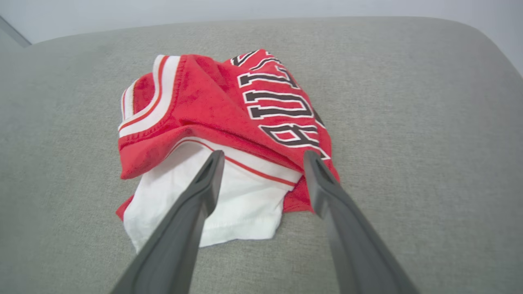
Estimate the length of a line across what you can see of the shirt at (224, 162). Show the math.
True span ≈ 16.4 cm
Opposite edges: (216, 61), (231, 240)
Span in the image = √((231 − 216)² + (240 − 61)²) = 180 px
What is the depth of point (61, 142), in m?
0.261
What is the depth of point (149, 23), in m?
0.601
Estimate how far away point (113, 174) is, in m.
0.227
